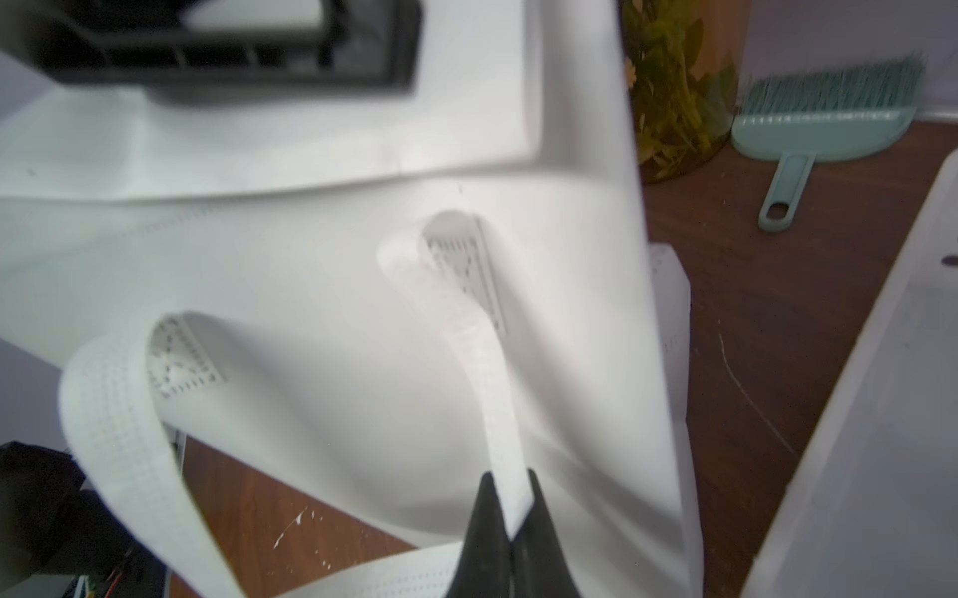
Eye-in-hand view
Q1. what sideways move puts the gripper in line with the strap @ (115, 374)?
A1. Should be 103mm to the left.

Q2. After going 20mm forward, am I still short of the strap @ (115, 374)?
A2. no

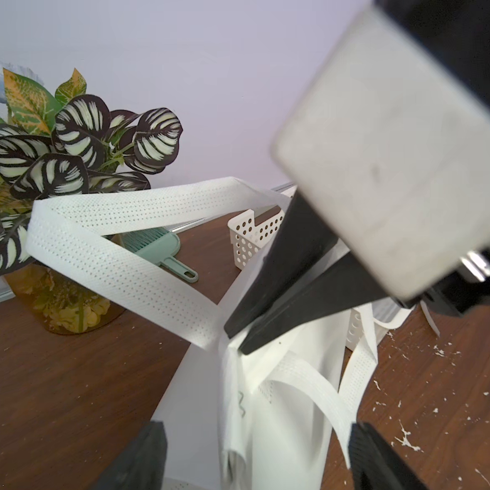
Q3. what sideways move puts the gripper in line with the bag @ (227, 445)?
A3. Should be 11mm to the left.

